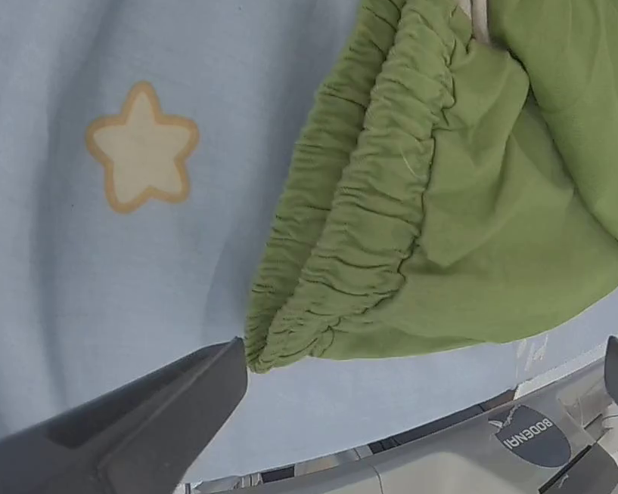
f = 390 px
Q: More than 100 millimeters between the camera and point (506, 405)?
A. No
B. Yes
A: B.
Q: Hey, which is nearer the camera, point (411, 445) or point (261, 381)?
A. point (261, 381)
B. point (411, 445)
A: A.
Q: Let me know the depth of point (349, 10).
A. 134 millimeters
B. 66 millimeters
A: A.
Q: Depth reading at point (493, 23)?
A. 50 millimeters
B. 83 millimeters
C. 136 millimeters
D. 224 millimeters
A: C.
Q: What distance is there between point (135, 307) and point (180, 107)?
A. 67 millimeters
B. 38 millimeters
A: A.
Q: Find the distance between point (180, 107) and the camera.
A. 246 millimeters
B. 121 millimeters
C. 60 millimeters
A: B.
